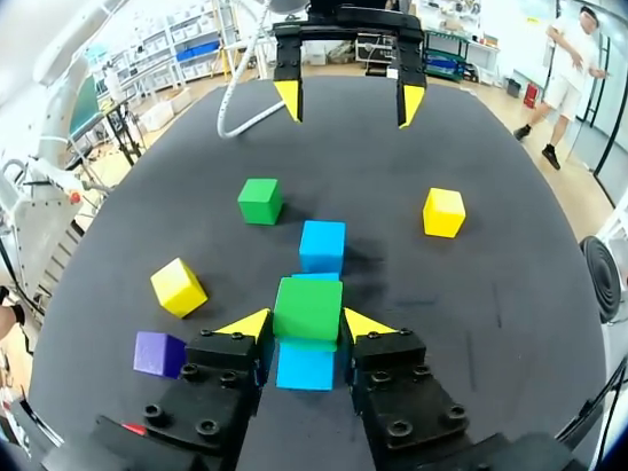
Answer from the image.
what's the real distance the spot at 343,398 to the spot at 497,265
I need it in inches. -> 7
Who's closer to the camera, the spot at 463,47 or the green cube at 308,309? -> green cube at 308,309
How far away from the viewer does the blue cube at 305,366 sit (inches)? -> 5
